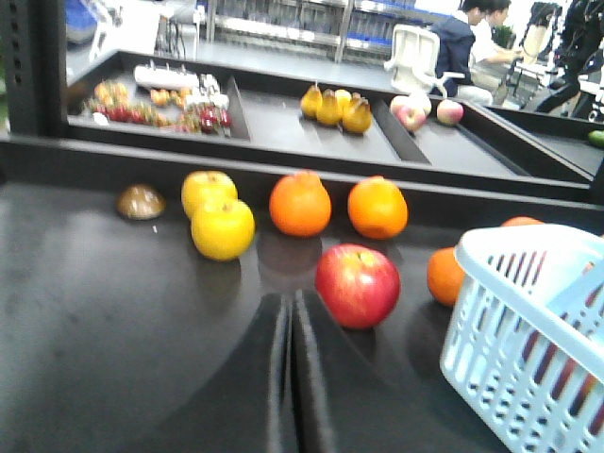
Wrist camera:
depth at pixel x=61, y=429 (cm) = 40
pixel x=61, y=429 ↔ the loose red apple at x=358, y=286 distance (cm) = 33
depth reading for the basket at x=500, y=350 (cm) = 45
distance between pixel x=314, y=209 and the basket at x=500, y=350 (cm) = 36
